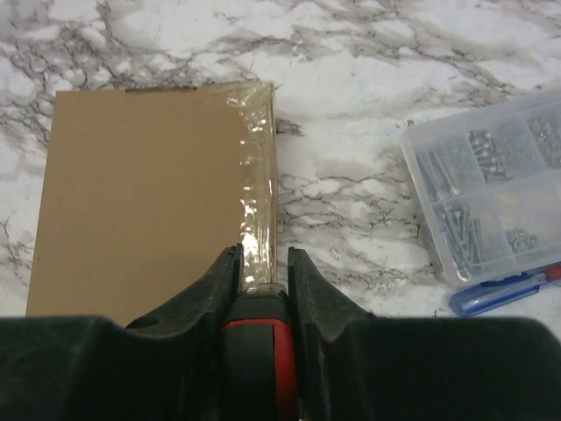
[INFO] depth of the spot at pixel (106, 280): 251 mm.
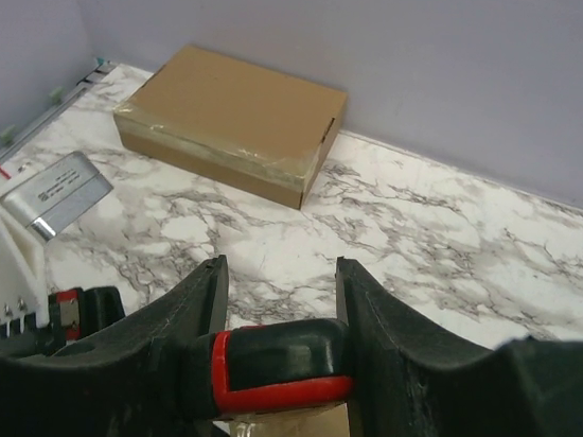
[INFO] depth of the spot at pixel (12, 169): 539 mm.
